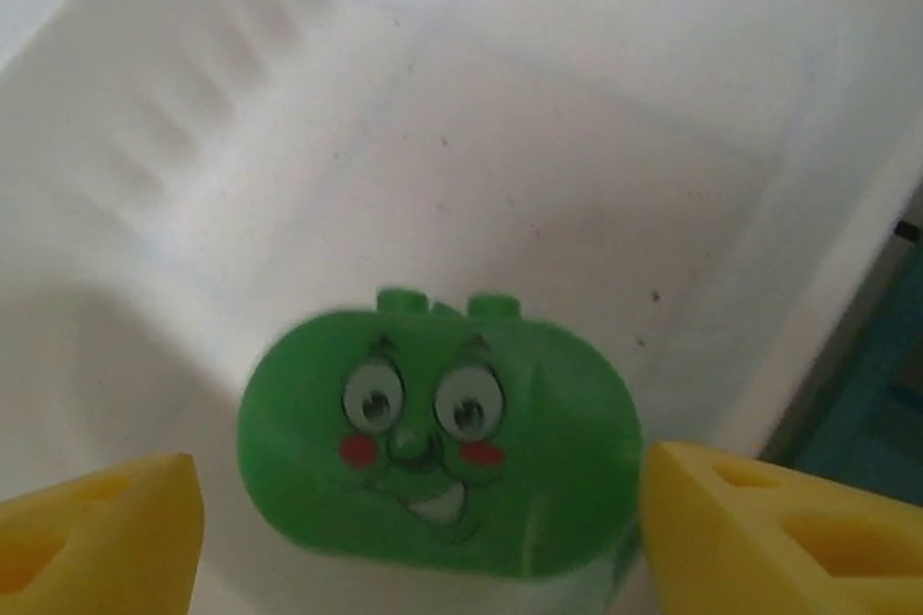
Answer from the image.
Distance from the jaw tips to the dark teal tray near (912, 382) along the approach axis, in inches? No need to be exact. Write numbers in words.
two inches
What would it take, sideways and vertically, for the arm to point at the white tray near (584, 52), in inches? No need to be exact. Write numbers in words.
right: two inches and up: one inch
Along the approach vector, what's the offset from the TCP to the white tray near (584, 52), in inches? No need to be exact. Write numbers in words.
five inches
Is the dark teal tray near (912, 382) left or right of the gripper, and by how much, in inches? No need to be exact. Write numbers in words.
right: four inches
